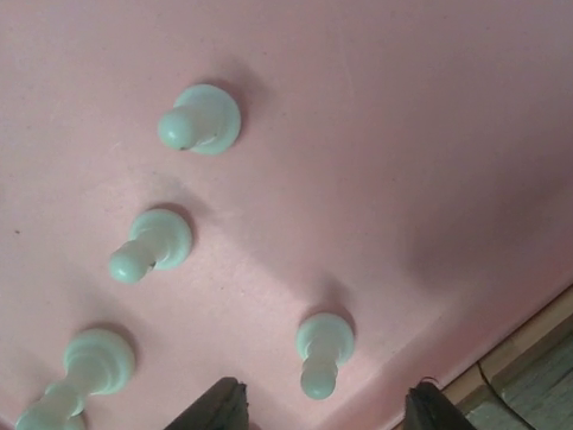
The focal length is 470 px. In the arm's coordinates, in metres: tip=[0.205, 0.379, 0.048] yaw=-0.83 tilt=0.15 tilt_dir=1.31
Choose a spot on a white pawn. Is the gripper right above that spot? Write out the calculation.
White pawn: at (322, 353)
Where the gripper would land: (336, 366)
Error right in the picture: about -0.004 m
Error up in the picture: about -0.002 m
Picture right, in the arm's axes = (cos(yaw), sin(yaw)) = (cos(-0.83), sin(-0.83)) = (0.675, -0.738)
Picture up, in the arm's axes = (-sin(yaw), cos(yaw)) = (0.738, 0.675)
Move = error right * picture right + error up * picture up = -0.004 * (0.675, -0.738) + (-0.002) * (0.738, 0.675) = (-0.004, 0.002) m
Target = tip + move = (0.205, 0.379) + (-0.004, 0.002) = (0.201, 0.381) m
Distance to move = sqrt((-0.004)^2 + 0.002^2) = 0.004 m
Lined up (within 0.02 m)? 0.004 < 0.02, so yes
